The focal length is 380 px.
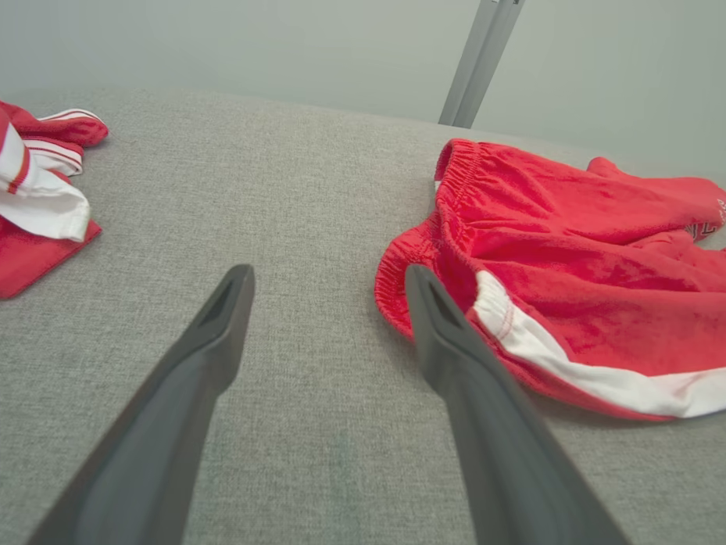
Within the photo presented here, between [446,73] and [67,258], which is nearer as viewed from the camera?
[67,258]

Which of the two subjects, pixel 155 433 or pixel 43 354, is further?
pixel 43 354

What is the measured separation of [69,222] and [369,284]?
15.4 centimetres

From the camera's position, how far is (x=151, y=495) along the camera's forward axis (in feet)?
0.185

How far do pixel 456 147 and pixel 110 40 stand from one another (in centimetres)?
62.8

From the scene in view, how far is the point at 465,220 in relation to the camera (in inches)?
9.03

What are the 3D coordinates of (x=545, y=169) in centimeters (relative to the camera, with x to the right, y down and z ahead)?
(11.9, -6.8, 26.2)

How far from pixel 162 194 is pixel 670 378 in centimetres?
28.8

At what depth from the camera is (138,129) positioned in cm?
27.9

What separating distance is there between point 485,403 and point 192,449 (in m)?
0.053

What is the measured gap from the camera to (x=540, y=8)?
636mm

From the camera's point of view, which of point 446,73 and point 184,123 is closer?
point 184,123

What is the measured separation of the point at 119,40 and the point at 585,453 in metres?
0.766

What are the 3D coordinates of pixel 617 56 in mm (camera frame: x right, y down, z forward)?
(460, -391, 710)

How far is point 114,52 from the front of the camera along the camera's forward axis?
0.564 metres

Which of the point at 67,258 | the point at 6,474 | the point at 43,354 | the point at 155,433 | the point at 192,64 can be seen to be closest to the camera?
the point at 155,433

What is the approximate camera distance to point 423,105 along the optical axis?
0.718 metres

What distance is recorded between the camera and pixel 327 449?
0.150m

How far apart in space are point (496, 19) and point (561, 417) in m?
0.679

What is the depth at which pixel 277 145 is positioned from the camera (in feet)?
0.972

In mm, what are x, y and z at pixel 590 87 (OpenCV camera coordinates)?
(427, -349, 743)

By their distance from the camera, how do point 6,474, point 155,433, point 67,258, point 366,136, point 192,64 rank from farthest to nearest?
point 192,64 > point 366,136 > point 67,258 > point 6,474 > point 155,433

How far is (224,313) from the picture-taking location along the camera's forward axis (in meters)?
0.082
